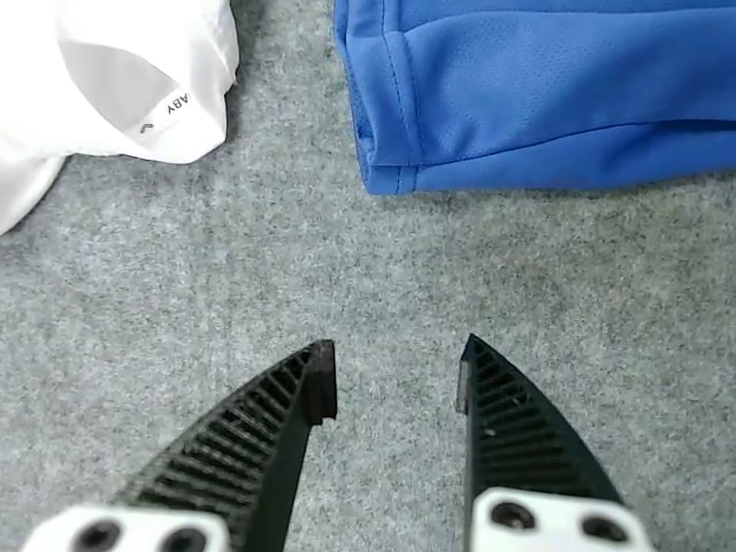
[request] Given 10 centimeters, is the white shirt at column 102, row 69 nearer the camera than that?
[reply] nope
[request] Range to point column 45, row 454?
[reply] 21.0 centimeters
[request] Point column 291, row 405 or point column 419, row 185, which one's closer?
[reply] point column 291, row 405
